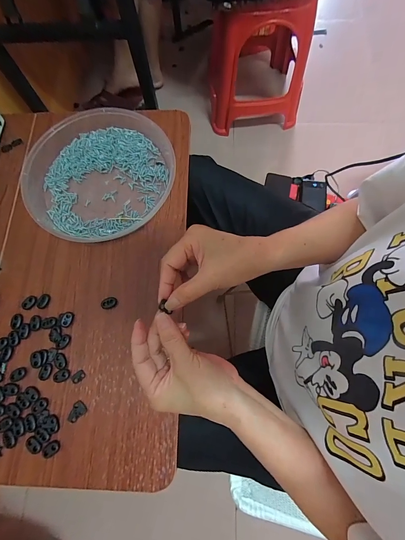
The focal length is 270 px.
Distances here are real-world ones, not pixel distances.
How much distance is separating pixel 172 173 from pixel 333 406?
1.185ft

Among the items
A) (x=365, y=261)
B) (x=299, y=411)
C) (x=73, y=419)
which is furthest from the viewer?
(x=73, y=419)

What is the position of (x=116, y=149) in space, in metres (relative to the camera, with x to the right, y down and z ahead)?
(-0.144, -0.204, 0.464)

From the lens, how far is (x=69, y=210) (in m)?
0.442

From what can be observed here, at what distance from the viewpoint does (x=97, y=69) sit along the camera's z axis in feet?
3.697

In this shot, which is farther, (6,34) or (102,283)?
(6,34)

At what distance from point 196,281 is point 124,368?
19.5 cm

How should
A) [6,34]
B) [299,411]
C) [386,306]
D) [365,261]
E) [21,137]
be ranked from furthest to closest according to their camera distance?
[6,34]
[21,137]
[299,411]
[365,261]
[386,306]

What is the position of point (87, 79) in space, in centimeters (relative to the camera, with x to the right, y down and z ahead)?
(-48.6, -80.2, 116.0)

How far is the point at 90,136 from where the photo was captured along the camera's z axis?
0.476 m

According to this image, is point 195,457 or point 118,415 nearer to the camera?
point 118,415

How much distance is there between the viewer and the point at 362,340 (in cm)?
23.8

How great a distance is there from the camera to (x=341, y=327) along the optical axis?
0.263 meters

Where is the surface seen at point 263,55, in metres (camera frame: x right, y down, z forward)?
(0.272, -0.950, 1.217)

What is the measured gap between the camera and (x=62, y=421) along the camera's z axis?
355 millimetres

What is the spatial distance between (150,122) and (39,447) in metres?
0.487

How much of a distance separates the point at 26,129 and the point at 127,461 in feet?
1.841

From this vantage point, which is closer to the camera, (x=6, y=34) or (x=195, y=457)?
(x=195, y=457)

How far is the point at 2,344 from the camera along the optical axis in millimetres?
386

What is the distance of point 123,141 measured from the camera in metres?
0.470

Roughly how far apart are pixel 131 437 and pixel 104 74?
1.340 metres

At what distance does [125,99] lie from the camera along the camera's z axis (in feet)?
3.576

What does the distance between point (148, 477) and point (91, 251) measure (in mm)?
309
